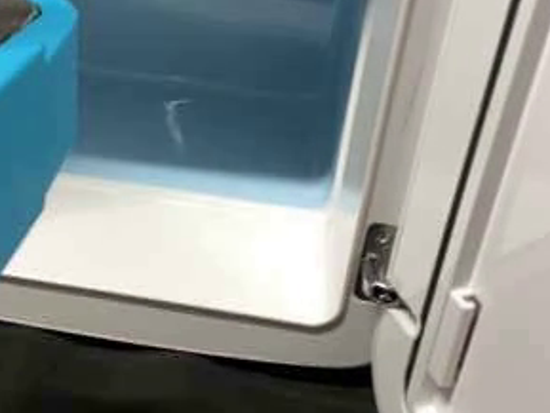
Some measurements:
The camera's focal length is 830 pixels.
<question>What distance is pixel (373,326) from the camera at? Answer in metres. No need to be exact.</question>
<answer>roughly 0.33 metres</answer>
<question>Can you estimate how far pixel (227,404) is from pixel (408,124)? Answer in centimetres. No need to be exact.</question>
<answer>roughly 13 centimetres</answer>
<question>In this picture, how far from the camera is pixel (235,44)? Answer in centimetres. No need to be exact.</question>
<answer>roughly 49 centimetres</answer>
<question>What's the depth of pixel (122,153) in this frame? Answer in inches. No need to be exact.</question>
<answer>roughly 17 inches</answer>
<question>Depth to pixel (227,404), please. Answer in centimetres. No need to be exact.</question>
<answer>roughly 33 centimetres</answer>
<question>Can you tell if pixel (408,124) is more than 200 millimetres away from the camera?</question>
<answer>yes</answer>
